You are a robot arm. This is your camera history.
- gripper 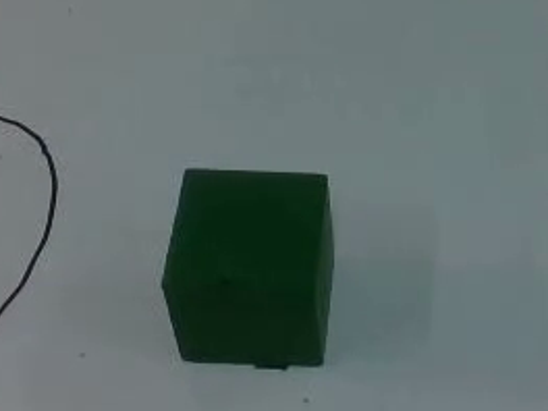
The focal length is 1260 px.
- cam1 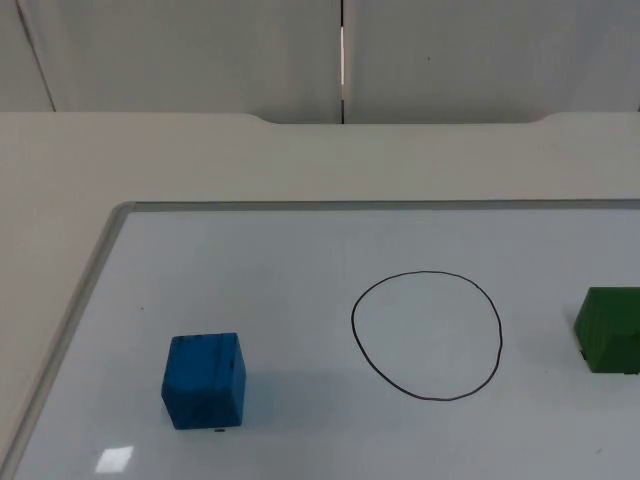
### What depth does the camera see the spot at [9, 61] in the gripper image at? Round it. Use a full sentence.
The camera depth at the spot at [9, 61] in the gripper image is 56 cm.

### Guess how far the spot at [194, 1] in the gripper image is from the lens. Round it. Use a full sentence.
In camera coordinates, the spot at [194, 1] in the gripper image has a depth of 57 cm.

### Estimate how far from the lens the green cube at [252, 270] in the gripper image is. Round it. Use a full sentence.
The green cube at [252, 270] in the gripper image appears at a camera distance of 41 cm.

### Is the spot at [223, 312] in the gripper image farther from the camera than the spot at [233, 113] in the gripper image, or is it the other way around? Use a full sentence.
Checking the spot at [223, 312] in the gripper image against the spot at [233, 113] in the gripper image, the farther from the camera turns out to be the spot at [233, 113] in the gripper image.

